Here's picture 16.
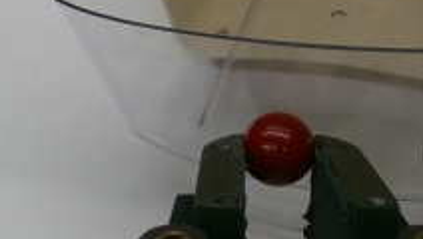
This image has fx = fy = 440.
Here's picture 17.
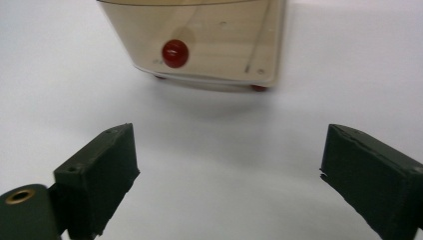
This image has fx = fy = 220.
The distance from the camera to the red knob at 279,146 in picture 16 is 9.4 cm.
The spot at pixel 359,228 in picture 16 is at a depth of 6.9 cm.
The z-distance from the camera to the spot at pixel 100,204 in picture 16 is 17.0 cm.
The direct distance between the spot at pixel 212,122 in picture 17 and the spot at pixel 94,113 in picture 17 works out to 11.3 cm.
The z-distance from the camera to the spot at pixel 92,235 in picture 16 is 16.2 cm.
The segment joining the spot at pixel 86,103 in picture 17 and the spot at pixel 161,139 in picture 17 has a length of 9.7 cm.
